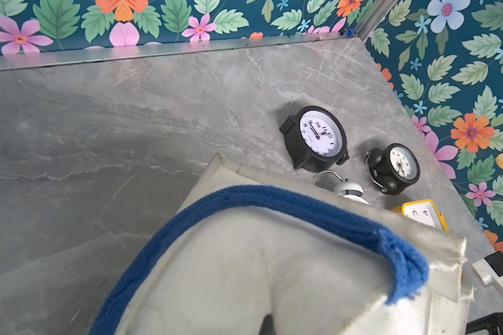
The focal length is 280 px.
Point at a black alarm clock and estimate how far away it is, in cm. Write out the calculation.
Location: (315, 140)
Edges: (303, 107), (326, 169)
Apparent size = sqrt((326 - 303)**2 + (169 - 107)**2) = 66 px
Real size ~ 10.7 cm
Depth = focal length * real size / apparent size = 280 * 10.7 / 66 = 45.4 cm
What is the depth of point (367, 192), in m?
0.53
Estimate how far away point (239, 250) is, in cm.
12.8
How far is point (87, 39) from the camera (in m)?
0.40
